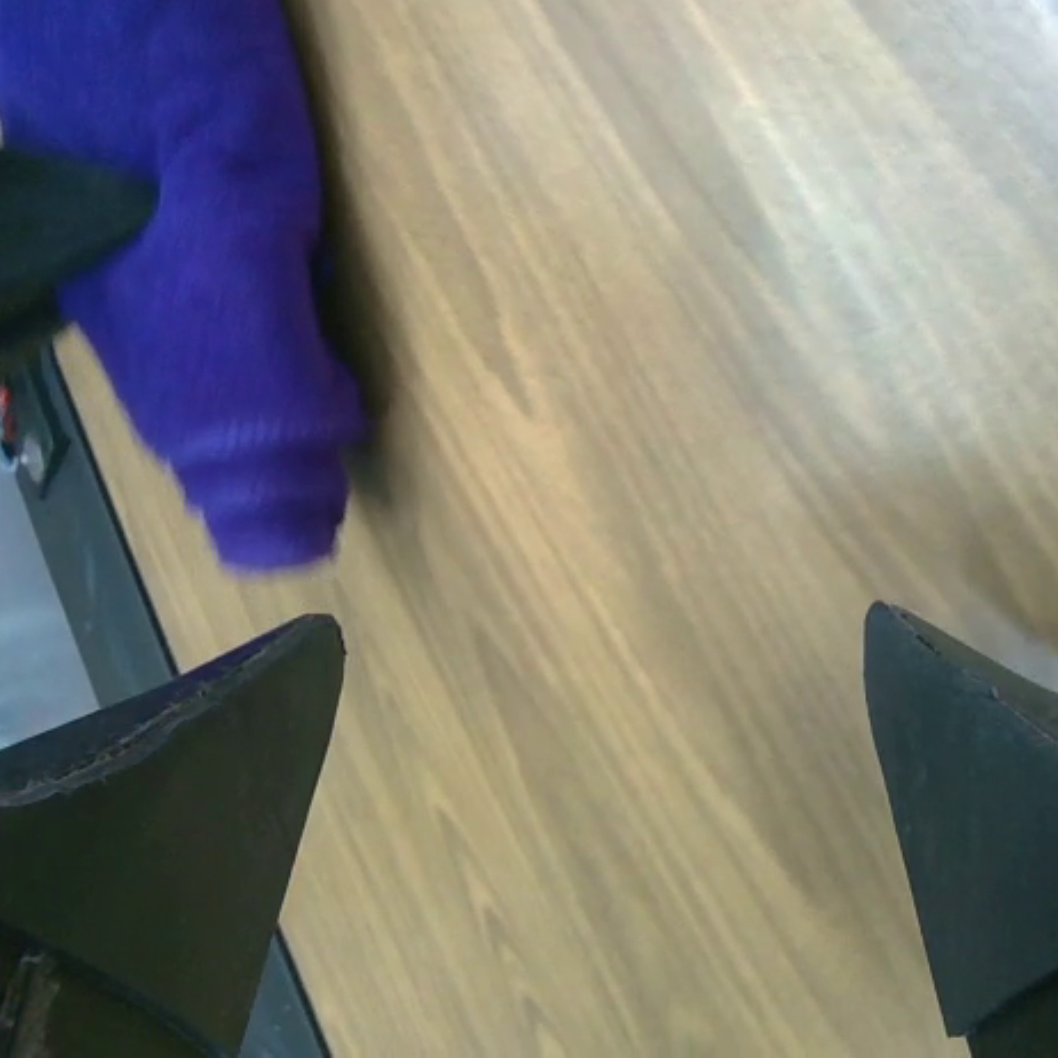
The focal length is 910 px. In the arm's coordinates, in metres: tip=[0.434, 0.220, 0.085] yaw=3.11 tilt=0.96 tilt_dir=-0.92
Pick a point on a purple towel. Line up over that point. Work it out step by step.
Purple towel: pixel (152, 67)
Going straight down, the gripper lands at: (785, 568)
Error right in the picture: about -0.168 m
Error up in the picture: about 0.122 m
Picture right, in the arm's axes = (cos(yaw), sin(yaw)) = (cos(3.11), sin(3.11)) = (-1.000, 0.032)
Picture up, in the arm's axes = (-sin(yaw), cos(yaw)) = (-0.032, -1.000)
Move = error right * picture right + error up * picture up = -0.168 * (-1.000, 0.032) + 0.122 * (-0.032, -1.000) = (0.164, -0.127) m
Goal = tip + move = (0.434, 0.220) + (0.164, -0.127) = (0.598, 0.093) m
Distance to move = sqrt(0.164^2 + (-0.127)^2) = 0.207 m
Lined up before the move (within 0.02 m)? 0.207 >= 0.02, so no
